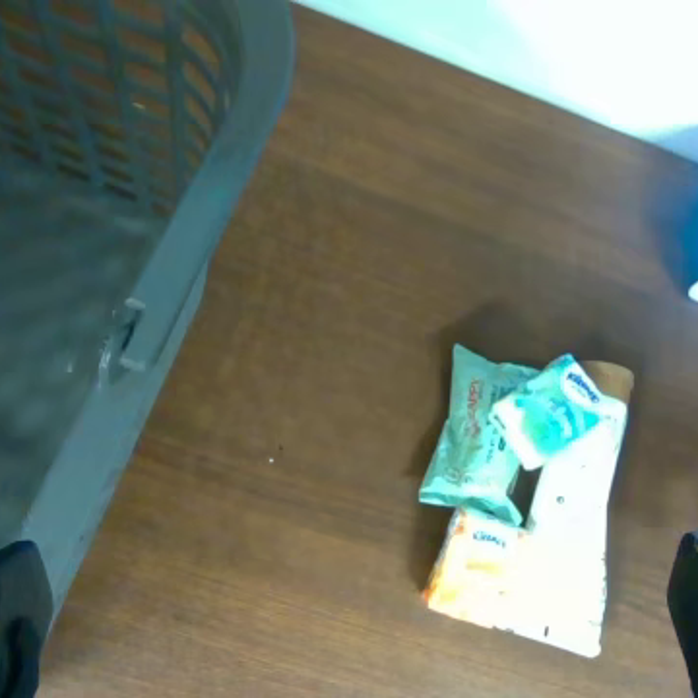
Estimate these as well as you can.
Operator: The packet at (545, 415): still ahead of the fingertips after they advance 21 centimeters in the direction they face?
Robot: yes
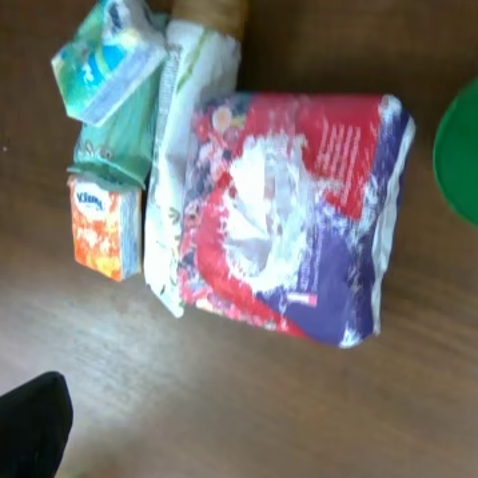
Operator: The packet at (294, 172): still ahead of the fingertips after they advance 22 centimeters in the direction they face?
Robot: no
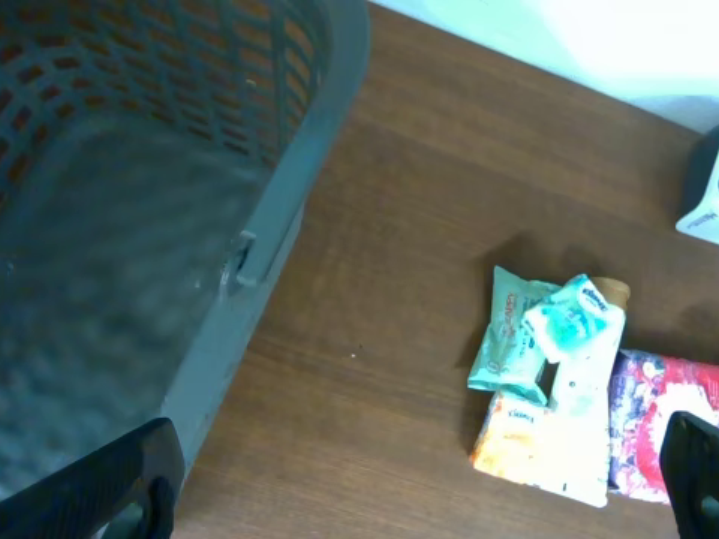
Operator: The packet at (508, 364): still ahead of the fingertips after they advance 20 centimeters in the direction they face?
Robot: yes
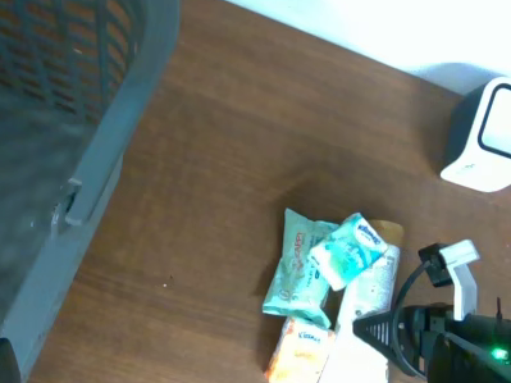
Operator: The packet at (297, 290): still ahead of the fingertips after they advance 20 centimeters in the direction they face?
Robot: yes
